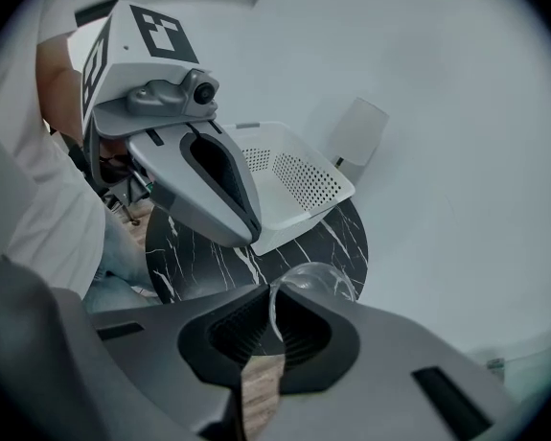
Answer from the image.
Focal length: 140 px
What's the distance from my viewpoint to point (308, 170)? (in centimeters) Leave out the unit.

41.9

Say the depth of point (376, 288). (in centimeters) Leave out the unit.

57.5

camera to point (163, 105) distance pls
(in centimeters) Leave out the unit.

6.4

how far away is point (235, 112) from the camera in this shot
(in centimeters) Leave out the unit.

80.0

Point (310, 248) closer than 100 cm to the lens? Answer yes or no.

yes

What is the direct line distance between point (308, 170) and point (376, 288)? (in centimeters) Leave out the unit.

62.9

